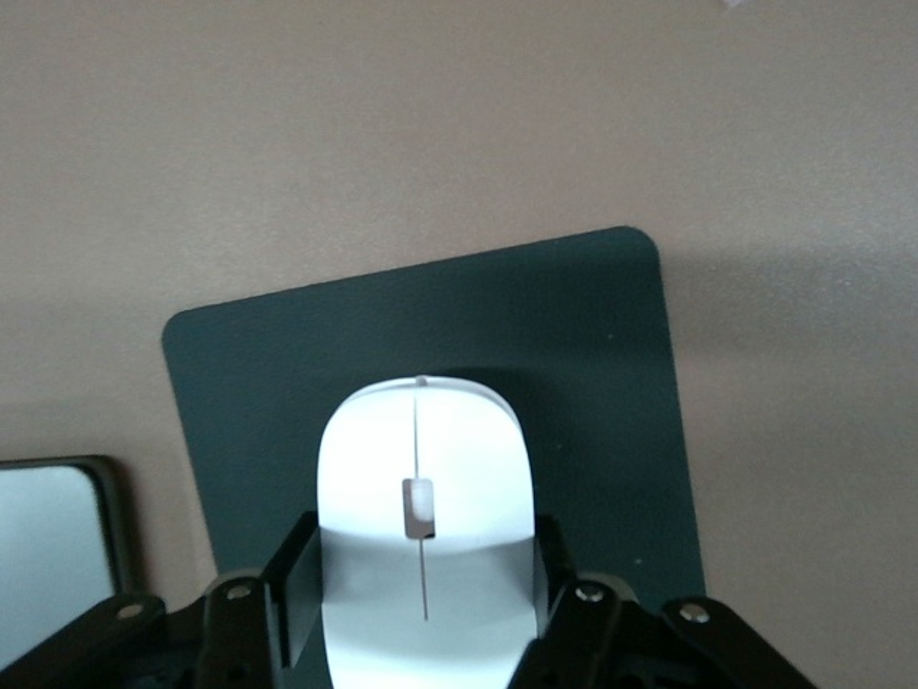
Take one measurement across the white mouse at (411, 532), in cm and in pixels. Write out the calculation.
Real span ≈ 5.6 cm
Edge pixels: (322, 535), (533, 530)
Apparent span = √((533 - 322)² + (535 - 530)²) = 211 px
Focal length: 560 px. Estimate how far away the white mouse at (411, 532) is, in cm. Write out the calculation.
Distance from the camera = focal length · real span / apparent span = 560 · 5.6 / 211 = 14.9 cm
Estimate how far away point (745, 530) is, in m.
0.18
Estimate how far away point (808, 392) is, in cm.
17.2
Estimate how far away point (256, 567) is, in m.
0.19
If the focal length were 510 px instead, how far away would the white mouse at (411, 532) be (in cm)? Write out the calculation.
Distance from the camera = focal length · real span / apparent span = 510 · 5.6 / 211 = 13.5 cm
